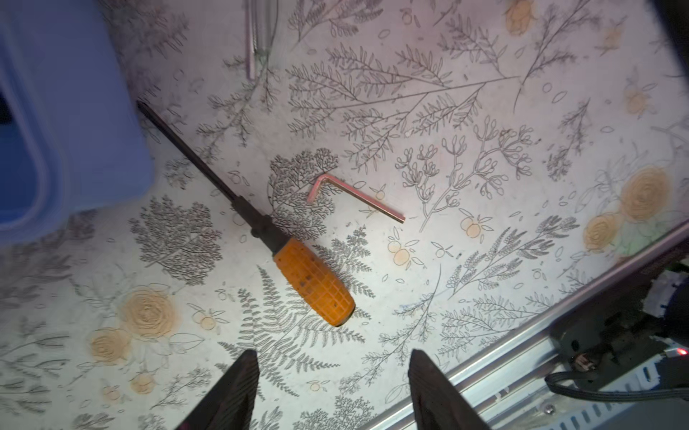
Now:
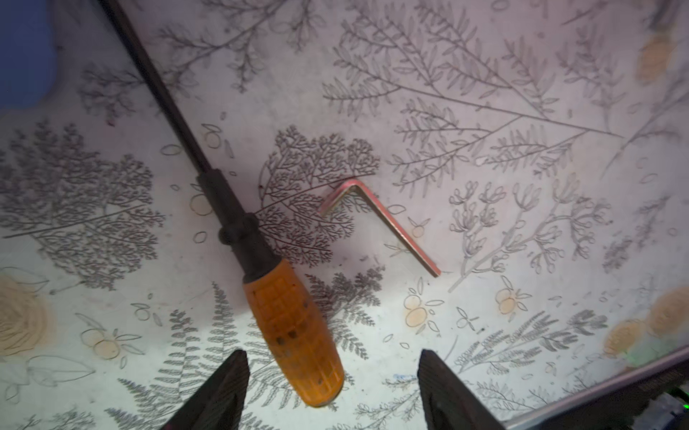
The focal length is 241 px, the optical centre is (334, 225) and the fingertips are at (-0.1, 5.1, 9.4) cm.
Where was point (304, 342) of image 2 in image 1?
[317, 281]
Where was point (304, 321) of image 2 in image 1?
[314, 267]
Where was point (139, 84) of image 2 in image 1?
[191, 162]
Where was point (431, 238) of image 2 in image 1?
[391, 196]
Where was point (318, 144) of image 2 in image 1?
[296, 160]
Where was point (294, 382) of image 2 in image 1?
[318, 309]
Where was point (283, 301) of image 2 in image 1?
[297, 260]
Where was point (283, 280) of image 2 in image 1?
[294, 248]
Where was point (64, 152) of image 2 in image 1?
[165, 211]
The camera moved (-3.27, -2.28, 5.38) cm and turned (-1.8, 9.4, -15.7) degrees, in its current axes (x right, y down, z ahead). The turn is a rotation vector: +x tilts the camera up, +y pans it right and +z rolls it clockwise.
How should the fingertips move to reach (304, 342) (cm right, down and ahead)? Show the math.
In image 1: (317, 281)
Lens distortion: small
Corrected for the turn = (317, 281) rotated by (1.8, -9.4, 15.7) degrees = (263, 262)
Parallax in y = 262 - 342 = -80 px
Pixels from centre = 262 - 225 = 37 px
Depth = (focal length * move down - pixels from centre * move ahead) / parallax = (241 * (-2.28) - 37 * 5.38) / (-80) = (-549.48 - 199.06) / (-80) = -748.54 / (-80) = 9.4 cm
Right of the camera: about -1.1 cm
Down from the camera: about 4.3 cm
Offset = (right, down, depth) - fingertips = (-1.1, 4.3, 9.4) - (-0.1, 5.1, 9.4) = (-1.0, -0.8, 0.0) cm
Would the fingertips close on that exact spot? yes
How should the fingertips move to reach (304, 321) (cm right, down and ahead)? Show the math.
In image 1: (314, 267)
Lens distortion: small
Corrected for the turn = (314, 267) rotated by (1.8, -9.4, 15.7) degrees = (264, 248)
Parallax in y = 248 - 321 = -73 px
Pixels from centre = 248 - 225 = 23 px
Depth = (focal length * move down - pixels from centre * move ahead) / parallax = (241 * (-2.28) - 23 * 5.38) / (-73) = (-549.48 - 123.74) / (-73) = -673.22 / (-73) = 9.2 cm
Right of the camera: about -1.1 cm
Down from the camera: about 3.4 cm
Offset = (right, down, depth) - fingertips = (-1.1, 3.4, 9.2) - (-0.1, 5.1, 9.4) = (-1.0, -1.7, -0.2) cm
Would the fingertips close on that exact spot? maybe
